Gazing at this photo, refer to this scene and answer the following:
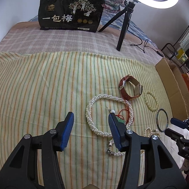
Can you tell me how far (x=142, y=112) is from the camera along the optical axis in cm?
18.7

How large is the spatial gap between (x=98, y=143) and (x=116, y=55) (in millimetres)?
247

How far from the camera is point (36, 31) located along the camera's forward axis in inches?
8.64

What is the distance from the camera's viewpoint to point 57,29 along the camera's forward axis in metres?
0.25

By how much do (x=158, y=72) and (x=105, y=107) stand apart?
0.29 meters

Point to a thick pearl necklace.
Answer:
[90,116]

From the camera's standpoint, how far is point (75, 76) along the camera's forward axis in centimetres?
17.8

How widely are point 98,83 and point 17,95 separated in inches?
6.63

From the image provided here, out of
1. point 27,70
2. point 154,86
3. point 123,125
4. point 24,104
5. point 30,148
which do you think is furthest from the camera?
point 154,86

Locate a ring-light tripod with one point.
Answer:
[121, 33]

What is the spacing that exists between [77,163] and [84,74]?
0.17 metres

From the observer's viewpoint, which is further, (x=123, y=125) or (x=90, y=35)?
(x=90, y=35)

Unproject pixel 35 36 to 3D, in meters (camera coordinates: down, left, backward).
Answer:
(-0.197, 0.199, -0.205)

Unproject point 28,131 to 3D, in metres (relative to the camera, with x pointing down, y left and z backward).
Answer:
(0.062, 0.108, -0.108)

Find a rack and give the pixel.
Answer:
(174, 51)

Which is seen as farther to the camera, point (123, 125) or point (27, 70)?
point (27, 70)

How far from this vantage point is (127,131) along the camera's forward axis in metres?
0.08

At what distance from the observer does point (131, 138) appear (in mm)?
67

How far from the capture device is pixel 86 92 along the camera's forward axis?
6.74 inches

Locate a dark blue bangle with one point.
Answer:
[162,119]

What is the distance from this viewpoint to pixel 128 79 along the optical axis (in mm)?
207

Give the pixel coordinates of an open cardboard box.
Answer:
(169, 81)

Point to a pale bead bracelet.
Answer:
[151, 100]
